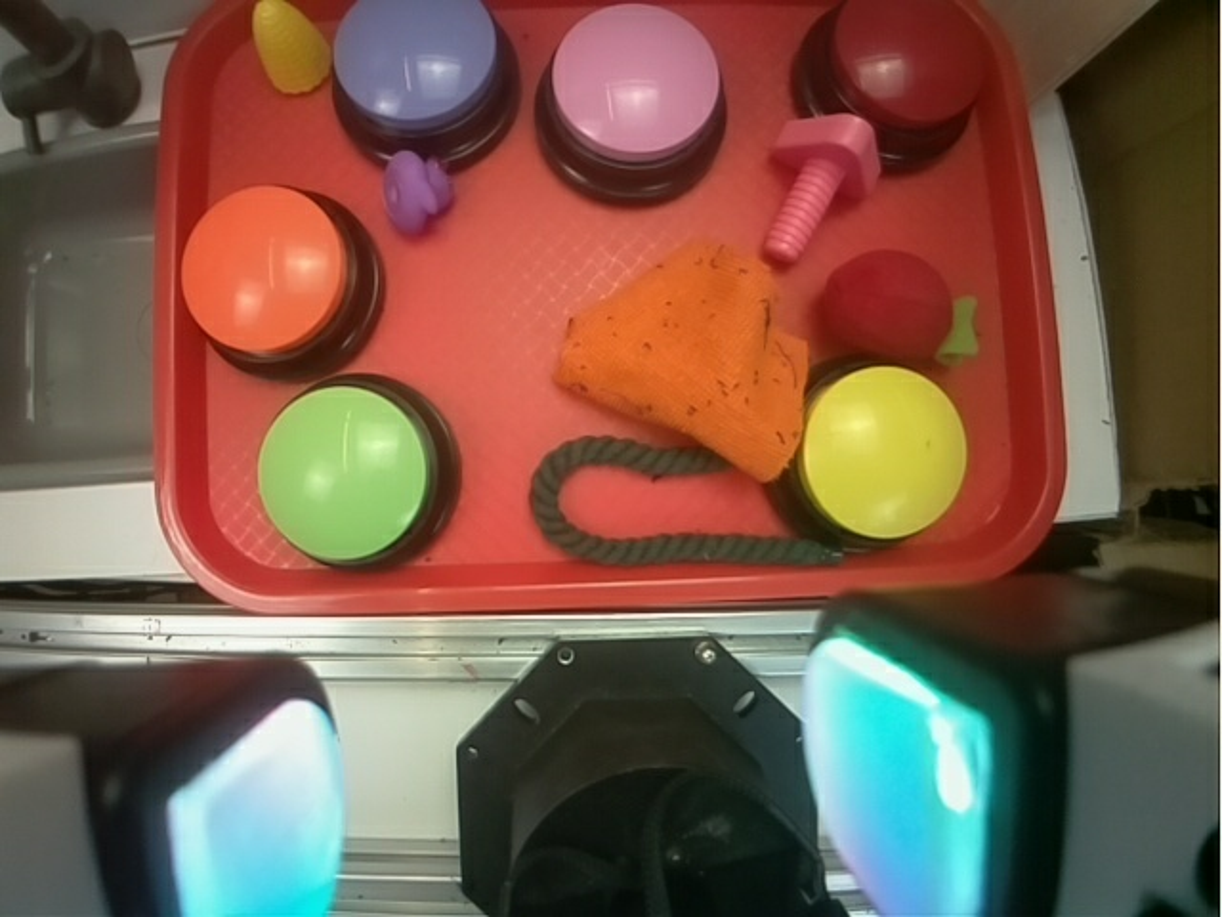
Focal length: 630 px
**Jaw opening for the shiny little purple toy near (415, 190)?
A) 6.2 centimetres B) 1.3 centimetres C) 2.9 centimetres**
C)

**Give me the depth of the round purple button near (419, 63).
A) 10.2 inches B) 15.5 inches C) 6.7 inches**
A)

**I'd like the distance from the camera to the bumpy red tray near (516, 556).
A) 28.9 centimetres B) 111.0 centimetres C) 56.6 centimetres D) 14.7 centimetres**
A)

